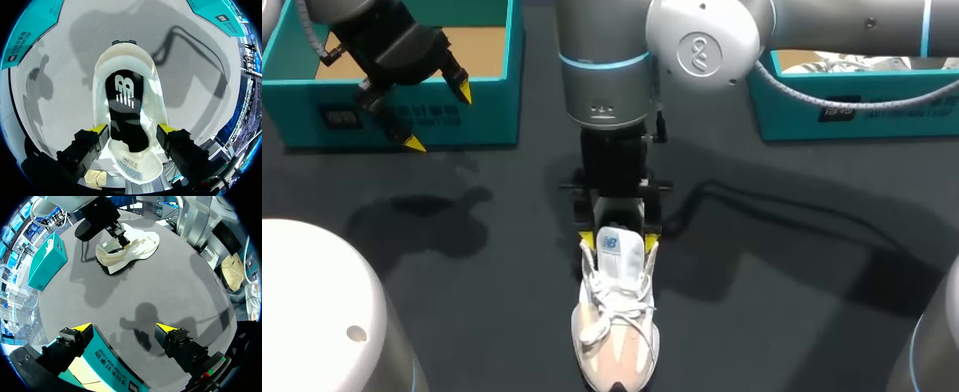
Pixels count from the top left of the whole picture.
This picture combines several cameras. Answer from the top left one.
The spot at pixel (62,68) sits 15.0 cm from the camera.
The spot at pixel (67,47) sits 13.7 cm from the camera.
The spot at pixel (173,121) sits 22.1 cm from the camera.
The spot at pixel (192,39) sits 15.7 cm from the camera.
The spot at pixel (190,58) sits 17.3 cm from the camera.
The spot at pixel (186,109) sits 21.5 cm from the camera.
